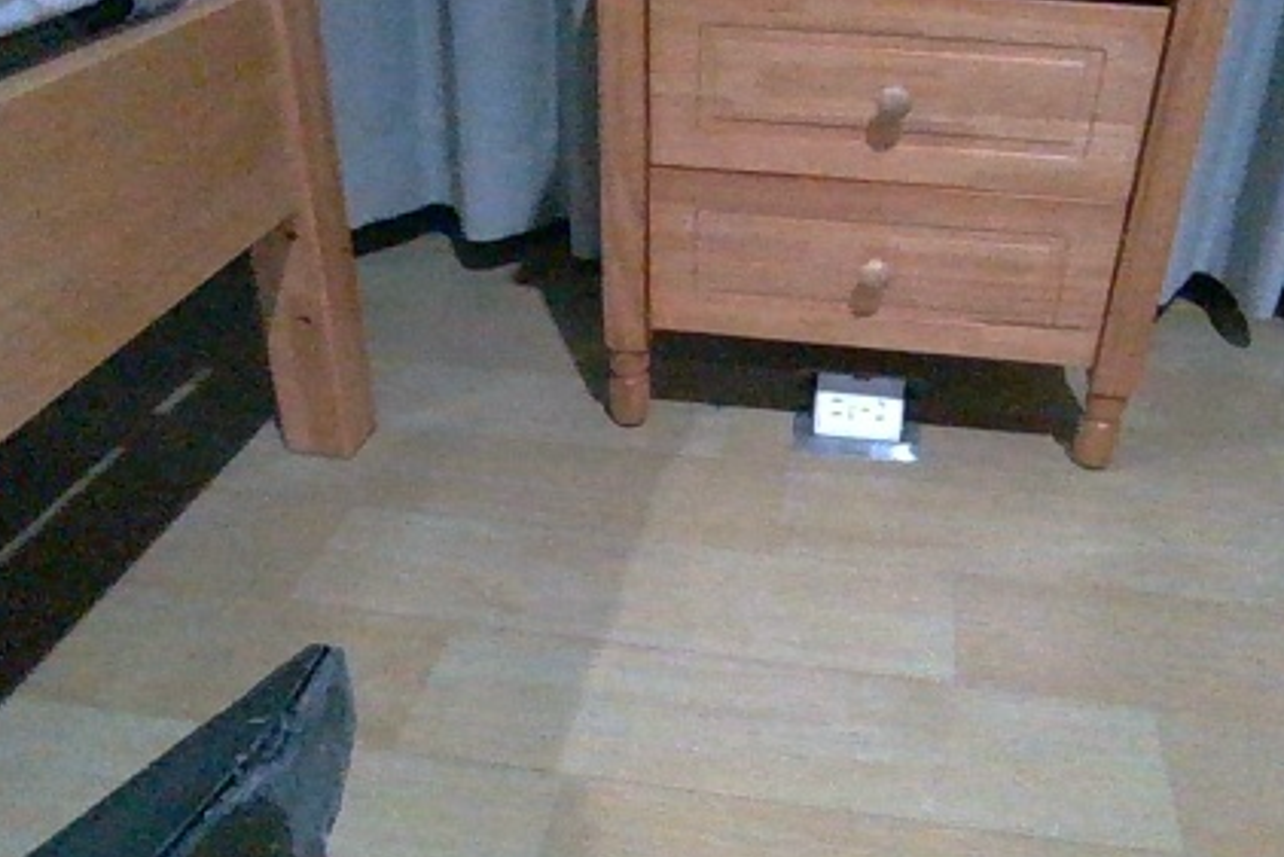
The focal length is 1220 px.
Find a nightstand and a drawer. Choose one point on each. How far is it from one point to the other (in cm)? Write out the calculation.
Nightstand: pixel (910, 53), depth ~ 87.9 cm
Drawer: pixel (998, 93), depth ~ 88.2 cm
Offset in the image plane ~ 7.0 cm
Depth offset = 88.2 - 87.9 = 0.3 cm
Straight-line distance = sqrt(offset in the image plane**2 + depth offset**2) = sqrt(7.0**2 + 0.3**2) = 7.0 cm
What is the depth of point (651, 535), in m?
0.982
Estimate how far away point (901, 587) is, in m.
0.930
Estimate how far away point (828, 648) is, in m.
0.865
